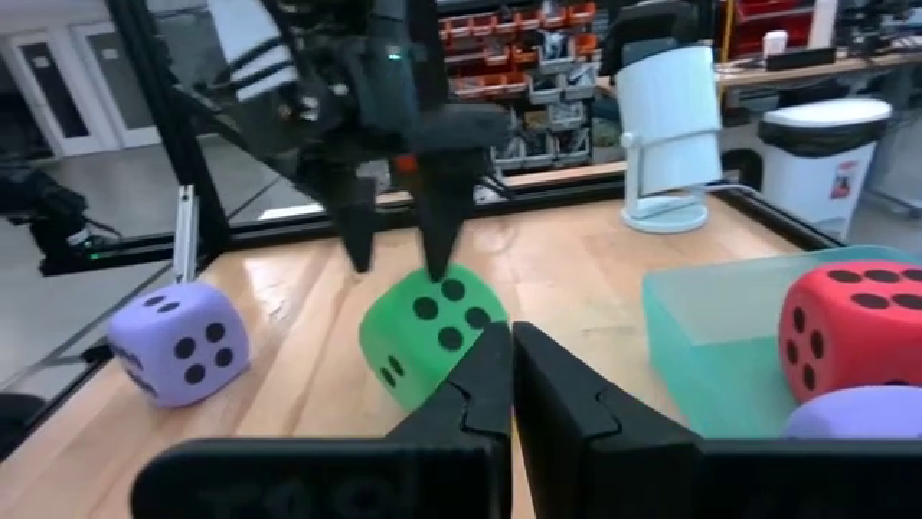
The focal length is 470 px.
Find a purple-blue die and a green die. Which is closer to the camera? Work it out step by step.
Purple-blue die: at (177, 332), depth ≈ 36.5 cm
Green die: at (427, 319), depth ≈ 30.7 cm
Compare the depths: 30.7 < 36.5
Answer: green die
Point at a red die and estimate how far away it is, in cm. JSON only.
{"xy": [850, 329], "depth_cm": 24.8}
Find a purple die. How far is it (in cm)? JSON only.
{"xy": [875, 411], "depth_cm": 18.9}
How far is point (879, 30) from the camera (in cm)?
209.2
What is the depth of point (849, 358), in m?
0.25
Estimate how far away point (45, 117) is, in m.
4.14
